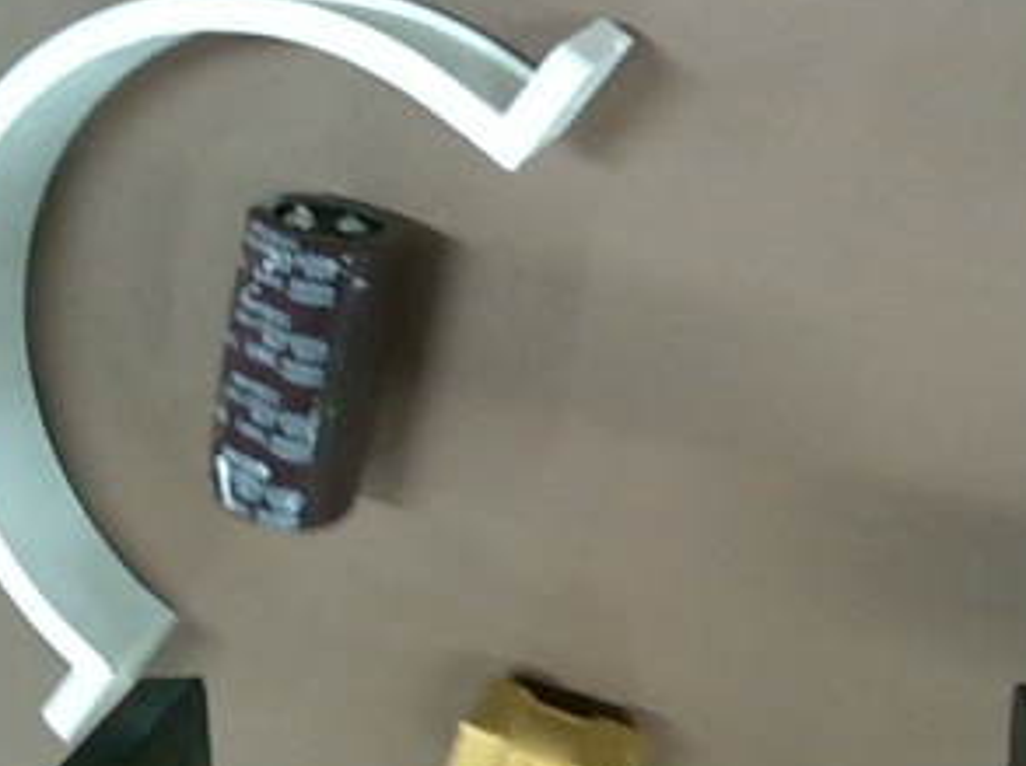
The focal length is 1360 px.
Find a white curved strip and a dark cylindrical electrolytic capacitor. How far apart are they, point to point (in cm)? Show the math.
White curved strip: pixel (509, 106), depth ≈ 23.8 cm
Dark cylindrical electrolytic capacitor: pixel (320, 264), depth ≈ 24.7 cm
Difference in the image plane ≈ 4.5 cm
Depth difference = 24.7 - 23.8 = 0.9 cm
Straight-line distance = √(difference in the image plane² + depth difference²) = √(4.5² + 0.9²) = 4.6 cm
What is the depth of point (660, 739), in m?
0.29
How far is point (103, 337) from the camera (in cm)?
29.6
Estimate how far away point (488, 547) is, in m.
0.28
